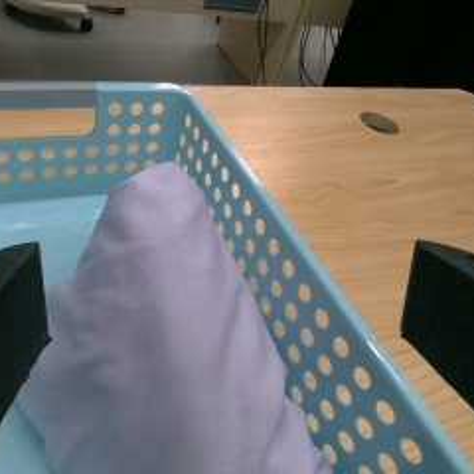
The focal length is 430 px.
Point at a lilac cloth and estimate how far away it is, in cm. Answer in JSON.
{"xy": [153, 395], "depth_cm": 14.9}
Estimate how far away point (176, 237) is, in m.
0.170
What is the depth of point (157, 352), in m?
0.153
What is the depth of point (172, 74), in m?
1.791
